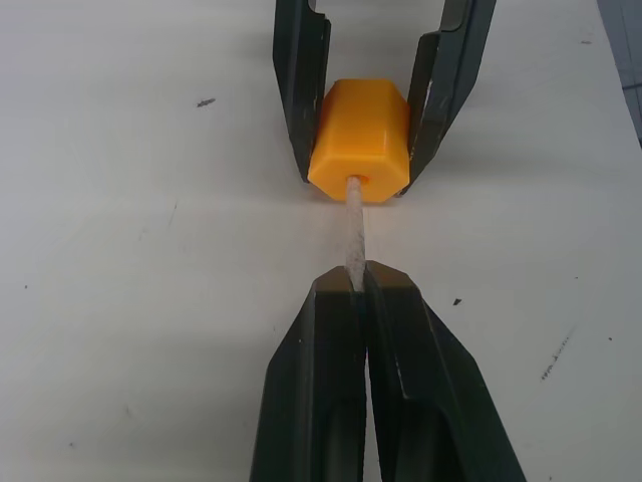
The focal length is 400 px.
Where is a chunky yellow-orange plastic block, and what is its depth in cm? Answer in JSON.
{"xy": [362, 136], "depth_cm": 11.5}
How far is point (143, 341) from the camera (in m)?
0.123
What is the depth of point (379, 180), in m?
0.122
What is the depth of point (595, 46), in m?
0.165
